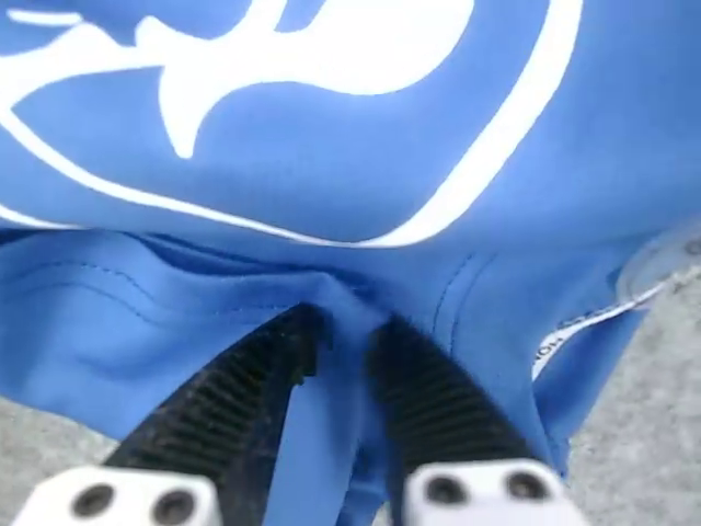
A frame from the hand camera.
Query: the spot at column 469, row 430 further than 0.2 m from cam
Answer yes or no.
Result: No
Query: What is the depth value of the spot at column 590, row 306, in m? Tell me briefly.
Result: It's roughly 0.123 m from the lens.
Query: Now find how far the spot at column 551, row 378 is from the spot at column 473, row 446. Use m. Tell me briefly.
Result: It's about 0.058 m.
